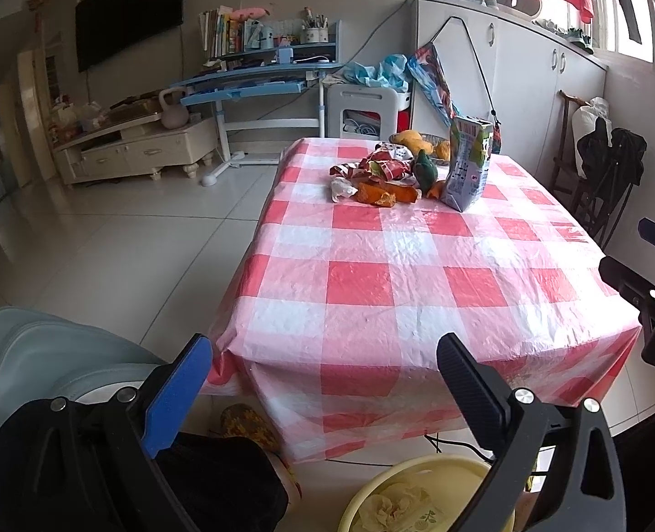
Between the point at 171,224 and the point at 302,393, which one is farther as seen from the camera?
the point at 171,224

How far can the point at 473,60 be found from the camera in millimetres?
928

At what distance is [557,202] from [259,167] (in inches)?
58.08

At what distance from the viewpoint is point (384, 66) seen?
1.043 meters

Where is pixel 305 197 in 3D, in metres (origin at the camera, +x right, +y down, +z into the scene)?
(-0.029, -0.091, 0.364)

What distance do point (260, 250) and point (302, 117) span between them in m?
1.423

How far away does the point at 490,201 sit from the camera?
374 millimetres

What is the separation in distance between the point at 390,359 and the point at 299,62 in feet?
4.848

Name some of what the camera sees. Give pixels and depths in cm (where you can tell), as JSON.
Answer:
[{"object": "pale blue seat", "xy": [38, 362]}, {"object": "upright milk carton", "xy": [469, 162], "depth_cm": 30.8}, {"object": "yellow bin", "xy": [420, 504]}, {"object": "crumpled white paper", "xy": [343, 188], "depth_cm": 34.7}, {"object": "red-and-white checked table", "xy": [416, 281], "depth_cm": 25.0}]

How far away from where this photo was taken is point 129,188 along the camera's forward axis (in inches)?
57.54

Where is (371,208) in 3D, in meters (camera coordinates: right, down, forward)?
(0.056, -0.073, 0.347)

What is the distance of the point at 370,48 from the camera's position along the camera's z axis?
1.167 meters

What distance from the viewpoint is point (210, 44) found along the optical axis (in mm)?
1071

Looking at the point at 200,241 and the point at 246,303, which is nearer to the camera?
the point at 246,303

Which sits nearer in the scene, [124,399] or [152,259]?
[124,399]

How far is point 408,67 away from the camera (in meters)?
1.015

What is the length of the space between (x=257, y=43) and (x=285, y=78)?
1.626 feet

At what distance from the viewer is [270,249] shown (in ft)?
0.915
